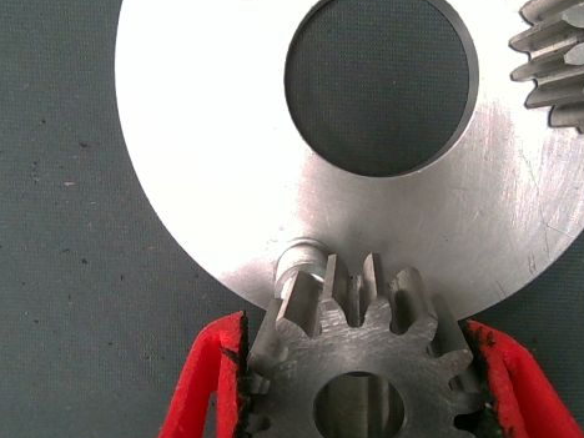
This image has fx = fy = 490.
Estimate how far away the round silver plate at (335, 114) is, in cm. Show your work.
Actual size ≈ 11.4 cm
Endpoints: (120, 114), (547, 114)
Size in the image = 547 - 120 = 427 px
Depth = focal length × actual size / size in the image = 490 × 11.4 / 427 = 13.1 cm
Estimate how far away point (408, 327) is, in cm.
7.7
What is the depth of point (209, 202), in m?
0.13
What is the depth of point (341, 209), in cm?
13.4
